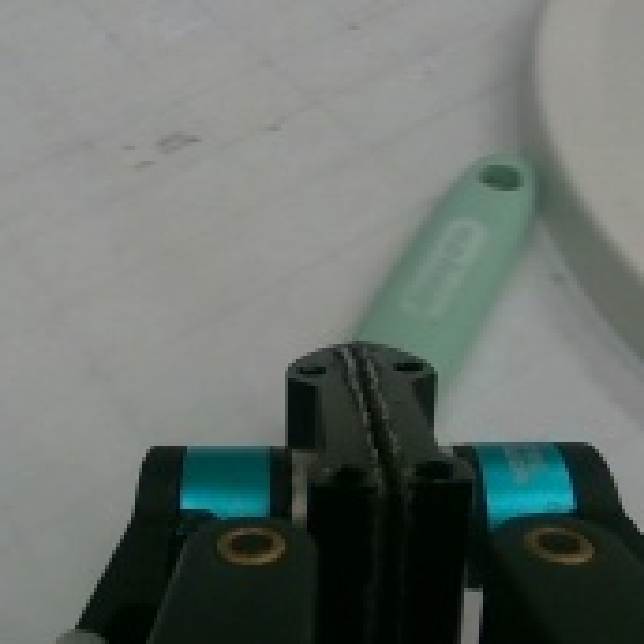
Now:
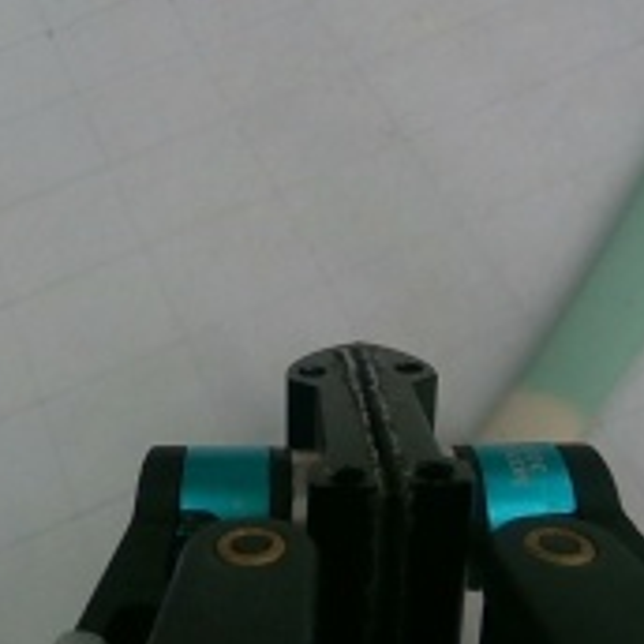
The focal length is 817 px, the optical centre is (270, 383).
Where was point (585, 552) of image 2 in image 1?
on the gripper
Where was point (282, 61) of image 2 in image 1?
out of view
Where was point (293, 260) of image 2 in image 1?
out of view
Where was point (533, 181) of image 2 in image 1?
[230, 408]
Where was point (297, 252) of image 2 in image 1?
out of view
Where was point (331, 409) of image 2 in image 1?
on the gripper
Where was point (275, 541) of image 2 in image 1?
on the gripper
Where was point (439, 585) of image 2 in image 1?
on the gripper
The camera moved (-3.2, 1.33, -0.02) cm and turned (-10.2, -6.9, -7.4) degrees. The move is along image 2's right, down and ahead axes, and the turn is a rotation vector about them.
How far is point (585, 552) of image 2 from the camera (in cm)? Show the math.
In image 1: it moves with the camera, so can't triangulate
Depth by eye ≈ 6.8 cm
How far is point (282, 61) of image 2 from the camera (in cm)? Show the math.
In image 1: out of view, so can't triangulate
Depth by eye ≈ 14.9 cm
